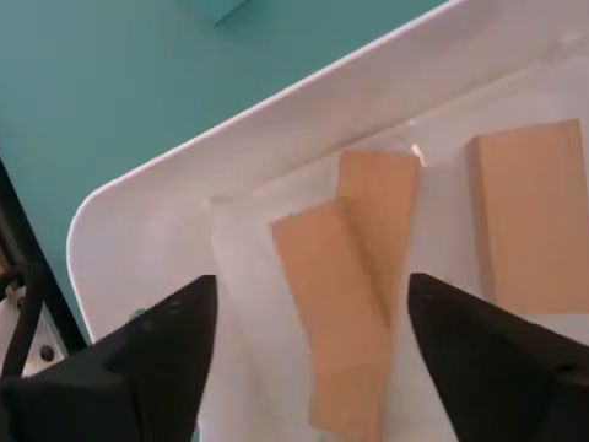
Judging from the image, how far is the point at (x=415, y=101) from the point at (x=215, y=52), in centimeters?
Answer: 9.7 centimeters.
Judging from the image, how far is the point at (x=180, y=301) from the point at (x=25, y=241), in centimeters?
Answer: 20.3 centimeters.
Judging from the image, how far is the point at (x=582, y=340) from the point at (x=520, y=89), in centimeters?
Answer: 10.1 centimeters.
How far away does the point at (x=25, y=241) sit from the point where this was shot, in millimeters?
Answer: 231 millimeters.
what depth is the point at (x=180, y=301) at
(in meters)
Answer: 0.083 meters.
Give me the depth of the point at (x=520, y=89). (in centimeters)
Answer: 15.7 centimeters.
